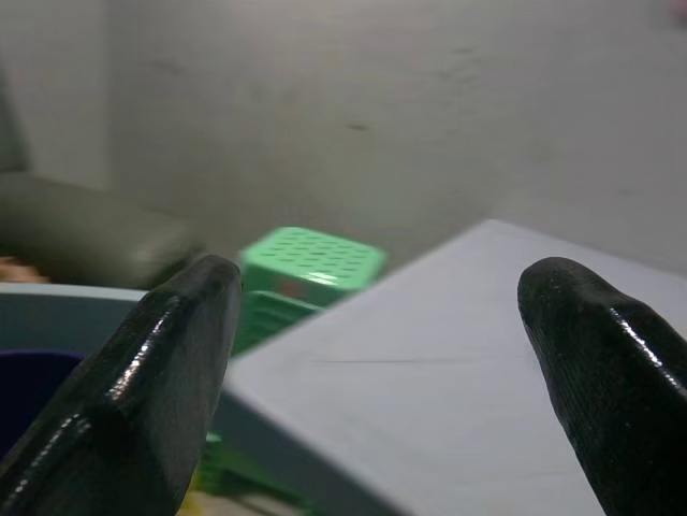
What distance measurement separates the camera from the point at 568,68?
849 millimetres

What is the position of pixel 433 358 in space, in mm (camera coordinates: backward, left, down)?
(-368, -76, 87)

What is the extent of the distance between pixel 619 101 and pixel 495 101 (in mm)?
232

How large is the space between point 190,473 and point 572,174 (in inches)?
37.99

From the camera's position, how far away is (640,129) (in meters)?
0.84

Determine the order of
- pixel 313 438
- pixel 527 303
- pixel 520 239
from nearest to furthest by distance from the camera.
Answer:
pixel 527 303, pixel 313 438, pixel 520 239

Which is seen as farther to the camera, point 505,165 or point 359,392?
point 505,165

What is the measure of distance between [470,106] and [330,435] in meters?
0.83

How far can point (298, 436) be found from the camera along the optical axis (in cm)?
26.0

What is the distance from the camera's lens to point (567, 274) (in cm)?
8.8

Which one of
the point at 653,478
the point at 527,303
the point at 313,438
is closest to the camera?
the point at 653,478

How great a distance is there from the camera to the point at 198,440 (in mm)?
76

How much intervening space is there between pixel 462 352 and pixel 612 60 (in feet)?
2.52

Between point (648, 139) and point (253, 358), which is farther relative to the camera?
point (648, 139)

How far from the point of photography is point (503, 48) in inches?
34.38

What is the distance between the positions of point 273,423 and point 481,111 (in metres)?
0.83

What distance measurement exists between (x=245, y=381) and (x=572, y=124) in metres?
0.85

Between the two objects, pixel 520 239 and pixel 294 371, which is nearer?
pixel 294 371

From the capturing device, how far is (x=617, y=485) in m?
0.07

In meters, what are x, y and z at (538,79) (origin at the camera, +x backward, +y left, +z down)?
(-0.865, -0.392, -0.356)

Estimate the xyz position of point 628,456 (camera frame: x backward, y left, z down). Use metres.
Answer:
(-0.065, -0.043, 0.030)

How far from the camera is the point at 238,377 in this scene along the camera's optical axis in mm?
293

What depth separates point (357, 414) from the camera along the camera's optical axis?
0.936 ft
